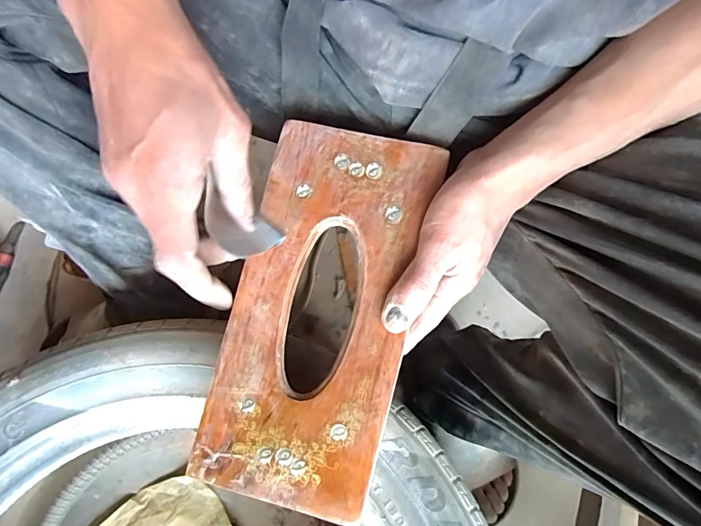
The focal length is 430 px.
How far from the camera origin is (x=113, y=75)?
21.6cm

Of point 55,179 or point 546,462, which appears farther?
point 55,179

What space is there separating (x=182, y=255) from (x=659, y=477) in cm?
27.6

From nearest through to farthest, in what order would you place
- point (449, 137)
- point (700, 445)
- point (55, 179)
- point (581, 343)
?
1. point (700, 445)
2. point (581, 343)
3. point (449, 137)
4. point (55, 179)

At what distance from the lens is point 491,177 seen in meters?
0.273

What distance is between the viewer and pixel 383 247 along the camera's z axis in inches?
11.66

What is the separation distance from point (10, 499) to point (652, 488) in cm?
50.1

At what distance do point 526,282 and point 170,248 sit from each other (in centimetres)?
23.3

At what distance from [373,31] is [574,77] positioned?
13.4cm

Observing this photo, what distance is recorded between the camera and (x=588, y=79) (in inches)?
10.85

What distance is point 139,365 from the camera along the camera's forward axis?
0.379 meters

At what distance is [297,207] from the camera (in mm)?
306

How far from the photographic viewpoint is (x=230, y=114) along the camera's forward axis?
24.2cm

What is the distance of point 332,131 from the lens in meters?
0.318

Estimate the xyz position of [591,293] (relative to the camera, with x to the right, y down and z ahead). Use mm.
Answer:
(141, 18, 251)

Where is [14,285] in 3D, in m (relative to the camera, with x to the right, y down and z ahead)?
(-0.493, 0.034, 0.621)

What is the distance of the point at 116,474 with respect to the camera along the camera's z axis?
53.2cm

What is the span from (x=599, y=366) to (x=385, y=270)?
0.142 metres

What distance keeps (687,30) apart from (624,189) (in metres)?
0.092

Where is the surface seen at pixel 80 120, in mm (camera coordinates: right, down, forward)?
(-247, -128, 398)

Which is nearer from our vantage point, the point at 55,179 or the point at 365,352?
the point at 365,352

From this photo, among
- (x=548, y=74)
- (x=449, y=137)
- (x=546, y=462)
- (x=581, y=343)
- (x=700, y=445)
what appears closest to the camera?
(x=700, y=445)
